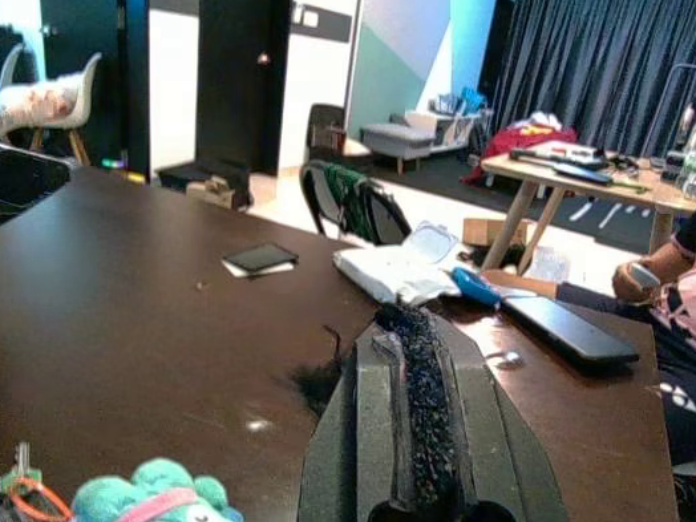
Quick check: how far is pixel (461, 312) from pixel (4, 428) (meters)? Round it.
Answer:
approx 0.44m
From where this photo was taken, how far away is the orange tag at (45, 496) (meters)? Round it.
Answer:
Roughly 0.30m from the viewpoint.
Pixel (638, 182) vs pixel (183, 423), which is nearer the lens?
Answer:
Closer: pixel (183, 423)
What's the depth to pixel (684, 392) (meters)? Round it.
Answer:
Approximately 0.82m.
